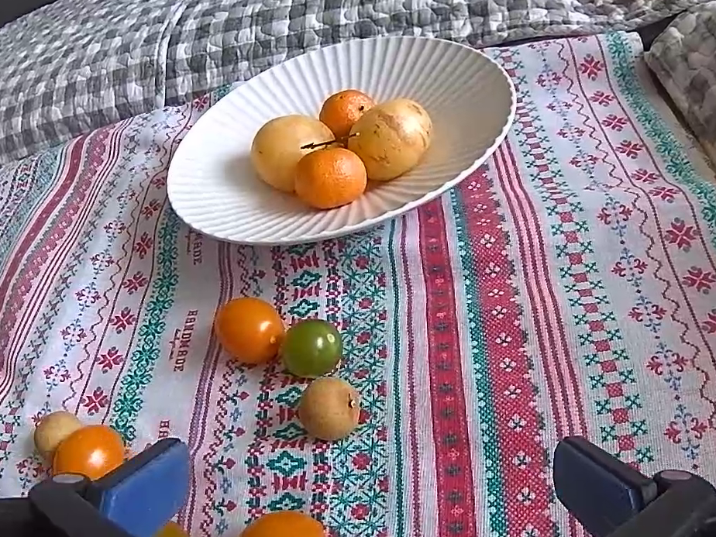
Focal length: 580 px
With image rows numbered from the top starting at zero, is the row number of the shiny green tomato seen at x=314, y=343 larger than that of the rough-skinned tan round fruit seen at x=280, y=144?
yes

In pixel coordinates where y counts downward from the top row, which of the shiny green tomato seen at x=314, y=343 or the rough-skinned tan round fruit seen at x=280, y=144 has the larger y value?
the shiny green tomato

